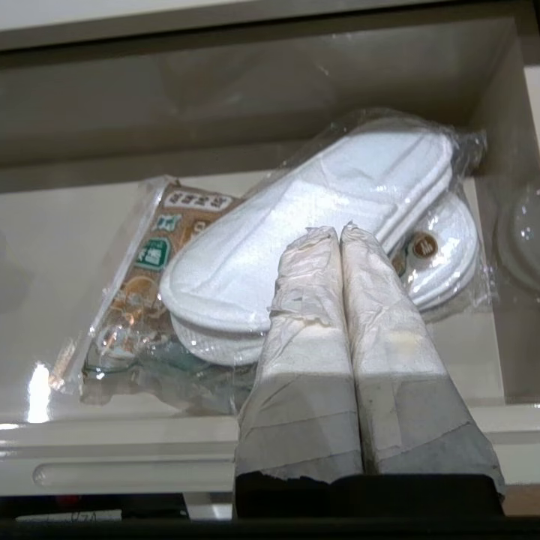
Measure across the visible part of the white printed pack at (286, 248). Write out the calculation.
Real span ≈ 25.5 cm
Endpoints: (179, 337), (437, 126)
Apparent span = sqrt((437 - 179)^2 + (337 - 126)^2) = 333 px
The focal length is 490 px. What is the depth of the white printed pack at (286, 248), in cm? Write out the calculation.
Depth = focal length * real span / apparent span = 490 * 25.5 / 333 = 37.5 cm
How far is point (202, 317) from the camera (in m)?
0.315
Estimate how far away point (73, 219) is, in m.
0.496
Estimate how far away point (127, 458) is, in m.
0.257
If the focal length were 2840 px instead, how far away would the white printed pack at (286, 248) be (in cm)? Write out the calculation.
Depth = focal length * real span / apparent span = 2840 * 25.5 / 333 = 217.5 cm
